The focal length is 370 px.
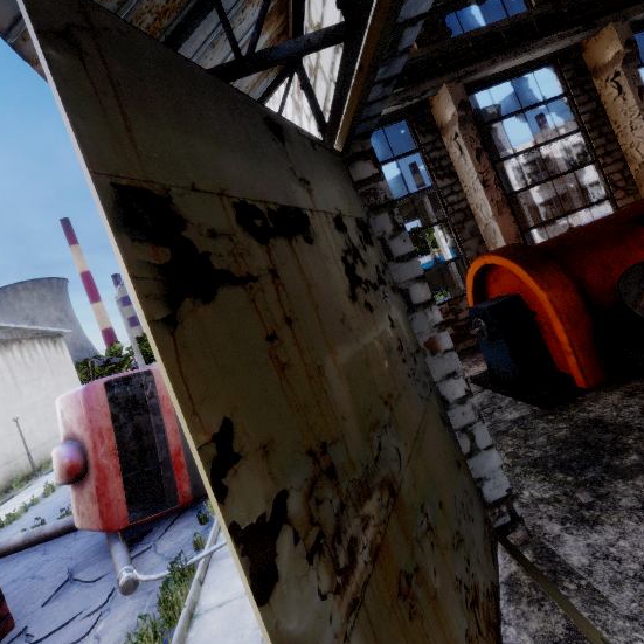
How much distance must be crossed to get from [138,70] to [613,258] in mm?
6815

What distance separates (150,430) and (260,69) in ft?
28.7

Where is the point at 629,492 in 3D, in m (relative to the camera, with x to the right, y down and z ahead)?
(2.82, 1.56, 3.68)

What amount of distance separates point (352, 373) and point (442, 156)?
32.1 ft

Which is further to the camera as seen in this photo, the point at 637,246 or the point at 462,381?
the point at 637,246

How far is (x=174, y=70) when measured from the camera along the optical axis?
1.47m

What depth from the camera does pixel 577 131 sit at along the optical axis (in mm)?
10372

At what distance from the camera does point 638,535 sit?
3200 mm

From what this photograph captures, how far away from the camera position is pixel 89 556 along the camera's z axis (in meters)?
7.60

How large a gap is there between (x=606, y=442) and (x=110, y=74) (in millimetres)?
5602

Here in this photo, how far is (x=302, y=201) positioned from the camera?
2203 millimetres

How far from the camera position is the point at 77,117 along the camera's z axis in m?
0.98

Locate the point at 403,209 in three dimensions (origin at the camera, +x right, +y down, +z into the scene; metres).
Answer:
(7.18, -10.01, 32.98)

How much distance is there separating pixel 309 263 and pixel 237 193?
56 cm

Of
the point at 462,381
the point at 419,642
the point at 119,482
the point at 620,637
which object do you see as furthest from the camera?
the point at 119,482

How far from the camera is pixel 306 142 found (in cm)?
265

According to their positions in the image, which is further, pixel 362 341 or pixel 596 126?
pixel 596 126

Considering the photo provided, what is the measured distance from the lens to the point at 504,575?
330 cm

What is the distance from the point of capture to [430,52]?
8.92 metres

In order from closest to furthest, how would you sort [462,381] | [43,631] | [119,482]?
[462,381] < [43,631] < [119,482]

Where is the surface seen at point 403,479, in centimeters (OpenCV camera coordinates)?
(45, 88, 217)

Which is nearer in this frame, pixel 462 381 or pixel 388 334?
pixel 388 334

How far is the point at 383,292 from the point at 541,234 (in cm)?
3348
